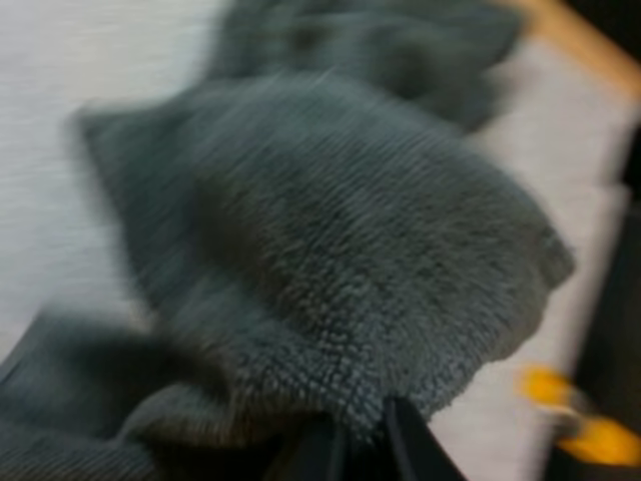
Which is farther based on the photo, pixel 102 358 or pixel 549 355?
pixel 549 355

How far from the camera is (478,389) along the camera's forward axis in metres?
0.474

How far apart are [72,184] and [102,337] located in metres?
0.093

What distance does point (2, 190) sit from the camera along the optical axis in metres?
0.353

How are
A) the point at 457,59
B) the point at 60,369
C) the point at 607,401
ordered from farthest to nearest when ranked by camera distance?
the point at 607,401, the point at 457,59, the point at 60,369

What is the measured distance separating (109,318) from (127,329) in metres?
0.014

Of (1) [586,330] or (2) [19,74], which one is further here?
(1) [586,330]

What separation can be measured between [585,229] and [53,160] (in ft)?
1.399

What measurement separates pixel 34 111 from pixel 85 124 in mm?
29

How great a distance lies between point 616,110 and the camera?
56.7cm

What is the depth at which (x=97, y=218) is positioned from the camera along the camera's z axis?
0.372 m

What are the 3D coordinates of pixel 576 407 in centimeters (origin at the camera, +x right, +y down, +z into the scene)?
(20.2, 12.8, 50.1)

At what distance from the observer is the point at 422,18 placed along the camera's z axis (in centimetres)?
42.3

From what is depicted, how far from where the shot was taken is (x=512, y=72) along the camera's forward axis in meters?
0.511

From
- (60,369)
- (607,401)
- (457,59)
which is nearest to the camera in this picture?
(60,369)

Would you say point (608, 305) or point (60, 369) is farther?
point (608, 305)

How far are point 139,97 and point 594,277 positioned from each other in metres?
0.401

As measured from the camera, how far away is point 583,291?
0.531m

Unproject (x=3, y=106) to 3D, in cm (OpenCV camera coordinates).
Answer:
(-19.0, -8.4, 35.9)

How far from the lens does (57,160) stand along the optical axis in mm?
367

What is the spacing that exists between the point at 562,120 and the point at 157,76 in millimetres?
345

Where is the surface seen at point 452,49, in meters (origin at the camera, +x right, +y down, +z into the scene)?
(0.087, -0.140, 0.429)

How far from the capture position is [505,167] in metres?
0.507
